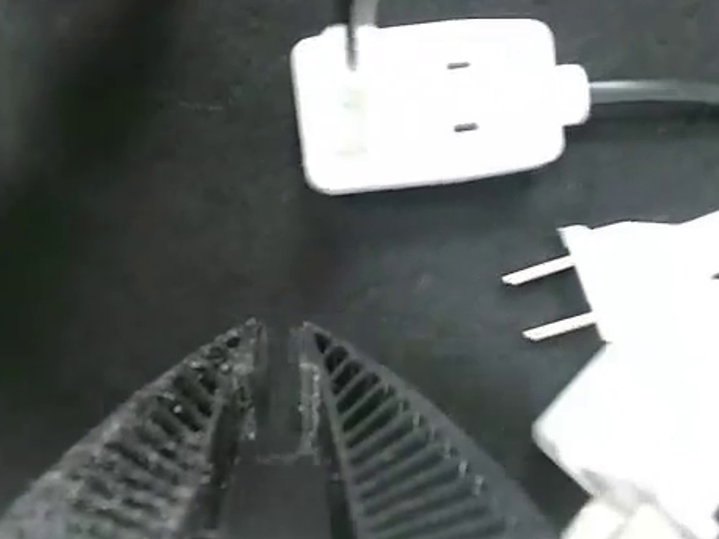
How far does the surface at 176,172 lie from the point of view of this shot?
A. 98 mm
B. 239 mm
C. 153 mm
C
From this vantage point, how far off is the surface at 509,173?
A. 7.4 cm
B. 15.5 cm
B
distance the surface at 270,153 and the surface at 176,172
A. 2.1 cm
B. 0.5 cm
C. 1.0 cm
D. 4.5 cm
A
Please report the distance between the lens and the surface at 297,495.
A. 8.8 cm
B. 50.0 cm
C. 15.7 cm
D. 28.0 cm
C
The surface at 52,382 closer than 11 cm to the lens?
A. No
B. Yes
A
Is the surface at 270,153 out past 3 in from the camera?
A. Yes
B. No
A
